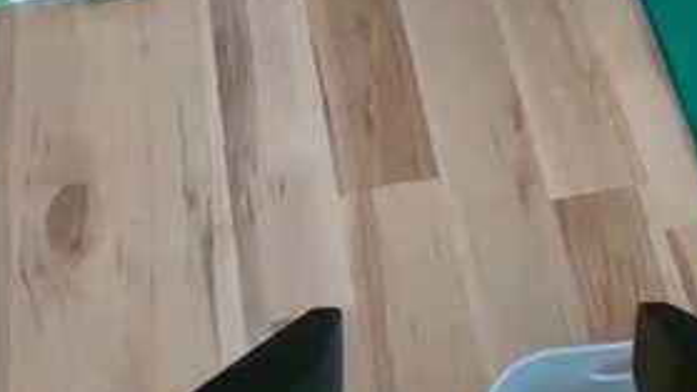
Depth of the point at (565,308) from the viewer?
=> 31.6 cm
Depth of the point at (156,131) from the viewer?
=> 35.8 cm
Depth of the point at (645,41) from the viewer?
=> 36.9 cm
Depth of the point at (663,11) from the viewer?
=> 37.4 cm
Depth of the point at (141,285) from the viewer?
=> 32.7 cm
